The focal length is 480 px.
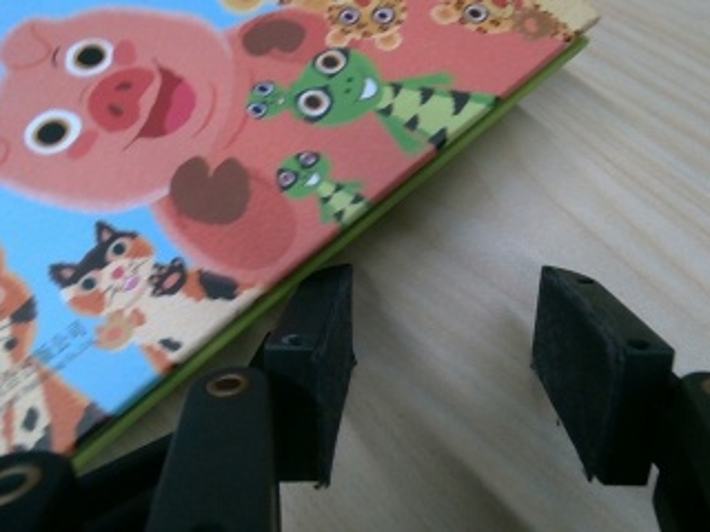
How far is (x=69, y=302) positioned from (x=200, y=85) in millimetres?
51

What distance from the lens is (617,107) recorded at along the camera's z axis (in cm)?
12.9

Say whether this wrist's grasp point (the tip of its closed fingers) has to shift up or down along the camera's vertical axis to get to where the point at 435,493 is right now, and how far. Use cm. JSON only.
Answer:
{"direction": "down", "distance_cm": 4.1}

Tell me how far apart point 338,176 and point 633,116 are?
0.091 meters

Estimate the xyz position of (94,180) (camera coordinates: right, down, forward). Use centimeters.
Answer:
(-5.1, -1.7, 10.0)

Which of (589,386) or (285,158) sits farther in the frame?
(285,158)

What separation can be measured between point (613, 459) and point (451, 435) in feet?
0.138

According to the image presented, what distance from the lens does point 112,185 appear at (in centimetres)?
9.9

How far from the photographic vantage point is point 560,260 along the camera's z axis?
115 millimetres

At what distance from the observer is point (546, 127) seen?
0.421 feet

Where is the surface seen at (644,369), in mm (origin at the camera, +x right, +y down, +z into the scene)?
(38, 14, 60)

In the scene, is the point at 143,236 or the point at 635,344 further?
the point at 143,236

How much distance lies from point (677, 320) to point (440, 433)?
0.062 metres

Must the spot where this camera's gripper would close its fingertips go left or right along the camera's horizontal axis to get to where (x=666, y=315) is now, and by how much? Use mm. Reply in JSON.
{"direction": "right", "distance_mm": 55}

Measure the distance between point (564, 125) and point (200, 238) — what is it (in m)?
0.099

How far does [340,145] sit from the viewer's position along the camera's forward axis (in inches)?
3.80

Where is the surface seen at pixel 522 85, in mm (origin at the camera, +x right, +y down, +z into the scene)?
(35, -37, 97)

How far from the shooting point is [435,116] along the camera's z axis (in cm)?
9.6

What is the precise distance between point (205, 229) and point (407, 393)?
0.055m

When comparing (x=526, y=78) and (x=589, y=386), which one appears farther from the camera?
(x=526, y=78)

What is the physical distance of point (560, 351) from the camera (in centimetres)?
7.8

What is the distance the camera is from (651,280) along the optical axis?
111 mm

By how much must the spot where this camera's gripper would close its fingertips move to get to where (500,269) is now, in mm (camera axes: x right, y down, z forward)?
(17, -6, 4)

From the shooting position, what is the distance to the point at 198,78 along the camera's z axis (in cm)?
10.6

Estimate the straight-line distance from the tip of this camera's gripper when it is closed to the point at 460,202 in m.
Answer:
0.027
